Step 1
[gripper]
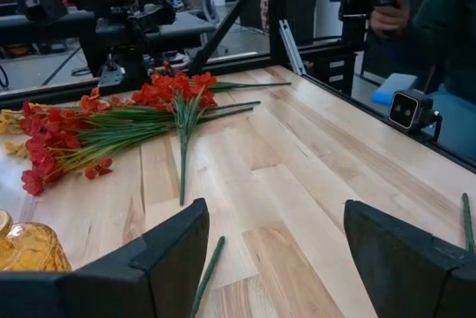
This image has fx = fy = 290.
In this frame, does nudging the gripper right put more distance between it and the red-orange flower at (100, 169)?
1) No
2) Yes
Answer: 2
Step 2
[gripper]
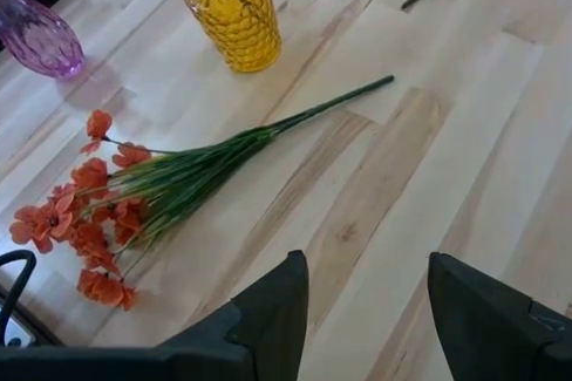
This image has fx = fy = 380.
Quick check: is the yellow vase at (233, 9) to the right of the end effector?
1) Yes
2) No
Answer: 2
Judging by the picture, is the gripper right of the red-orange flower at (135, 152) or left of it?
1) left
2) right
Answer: 2
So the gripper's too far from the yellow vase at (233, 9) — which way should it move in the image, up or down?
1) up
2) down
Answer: 1
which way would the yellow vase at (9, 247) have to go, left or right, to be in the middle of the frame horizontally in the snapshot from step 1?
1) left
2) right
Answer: 2
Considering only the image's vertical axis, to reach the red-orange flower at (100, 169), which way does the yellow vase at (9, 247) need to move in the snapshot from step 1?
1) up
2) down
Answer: 1
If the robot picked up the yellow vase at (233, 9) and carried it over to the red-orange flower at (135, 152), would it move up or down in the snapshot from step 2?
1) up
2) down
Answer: 2
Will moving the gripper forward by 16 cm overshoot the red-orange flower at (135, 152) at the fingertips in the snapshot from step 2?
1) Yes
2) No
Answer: 2
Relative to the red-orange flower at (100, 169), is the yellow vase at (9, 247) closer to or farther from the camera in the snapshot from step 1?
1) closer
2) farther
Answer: 1
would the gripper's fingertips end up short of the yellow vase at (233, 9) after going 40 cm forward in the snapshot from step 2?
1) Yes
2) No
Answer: 2
